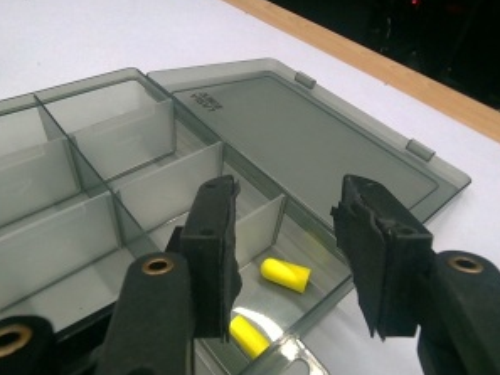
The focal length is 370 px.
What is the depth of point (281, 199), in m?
0.173
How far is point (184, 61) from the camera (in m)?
0.347
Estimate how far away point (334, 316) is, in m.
0.178
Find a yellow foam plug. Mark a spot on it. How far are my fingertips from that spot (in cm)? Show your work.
Where the fingertips would meet: pixel (285, 203), depth ≈ 11.2 cm
Yellow foam plug: pixel (288, 274), depth ≈ 17.8 cm
Forward = object depth - fingertip depth = 17.8 - 11.2 = 6.6 cm
Right of the fingertips ≈ 0.7 cm
Down from the fingertips ≈ 3.9 cm
Total distance = √(forward² + right² + down²) = √(6.6² + 0.7² + 3.9²) = 7.7 cm
